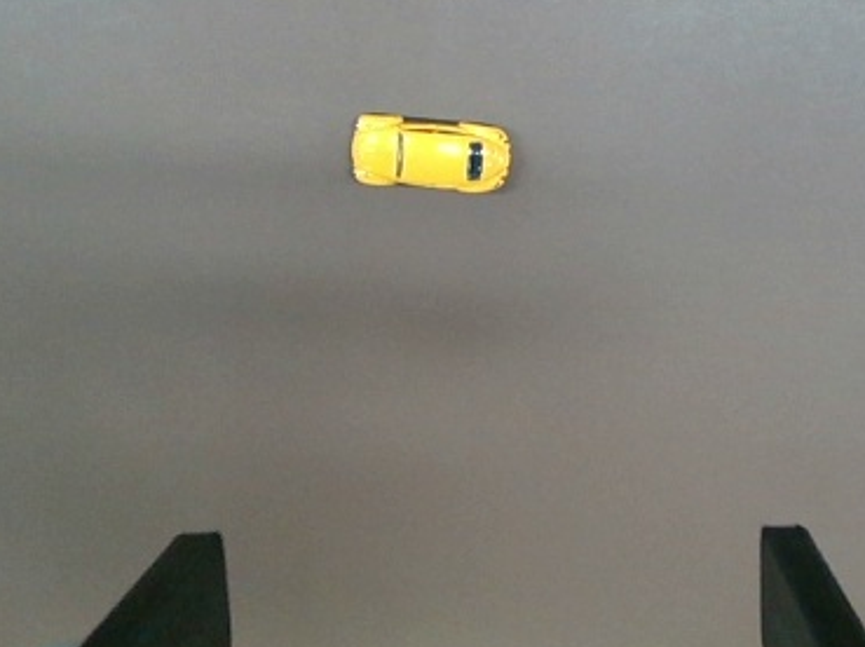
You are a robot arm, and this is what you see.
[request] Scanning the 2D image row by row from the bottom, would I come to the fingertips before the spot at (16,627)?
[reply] No.
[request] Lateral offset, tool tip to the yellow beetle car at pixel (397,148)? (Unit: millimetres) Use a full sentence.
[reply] The left/right gap between the gripper fingers and the yellow beetle car at pixel (397,148) measures 87 mm to the left.
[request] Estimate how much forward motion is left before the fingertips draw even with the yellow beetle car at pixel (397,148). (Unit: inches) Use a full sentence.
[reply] The along-axis distance from the fingertips to the yellow beetle car at pixel (397,148) works out to 17 in.
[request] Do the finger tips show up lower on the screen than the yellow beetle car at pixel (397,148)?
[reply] Yes.
